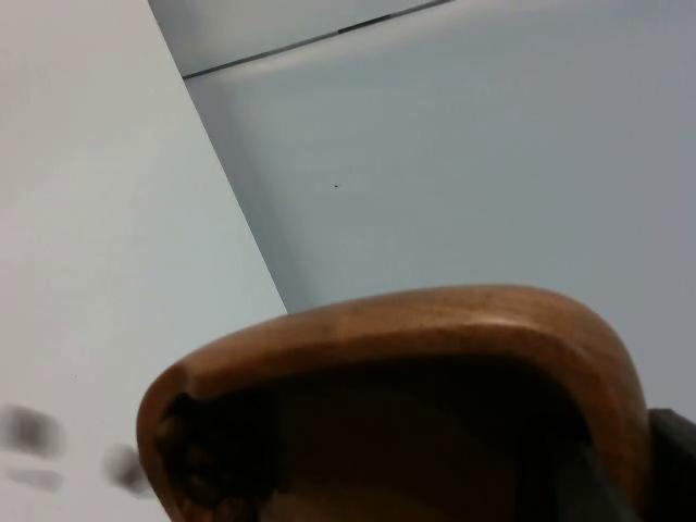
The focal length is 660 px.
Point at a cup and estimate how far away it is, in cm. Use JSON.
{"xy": [435, 338], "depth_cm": 10.9}
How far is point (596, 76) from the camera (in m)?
0.40
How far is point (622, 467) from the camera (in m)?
0.10
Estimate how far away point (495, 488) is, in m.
0.13
